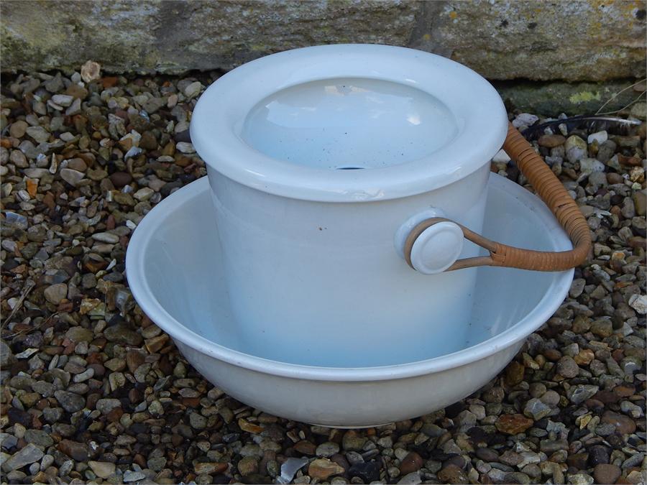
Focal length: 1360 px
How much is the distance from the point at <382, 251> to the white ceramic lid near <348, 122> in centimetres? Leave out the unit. 19
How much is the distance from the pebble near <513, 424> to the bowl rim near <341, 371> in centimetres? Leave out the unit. 25
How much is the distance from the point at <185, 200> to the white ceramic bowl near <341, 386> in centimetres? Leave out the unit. 30
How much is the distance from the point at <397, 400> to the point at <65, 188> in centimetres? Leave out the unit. 59
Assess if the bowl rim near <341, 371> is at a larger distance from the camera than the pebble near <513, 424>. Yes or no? no
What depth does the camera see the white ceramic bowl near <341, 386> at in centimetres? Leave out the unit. 113
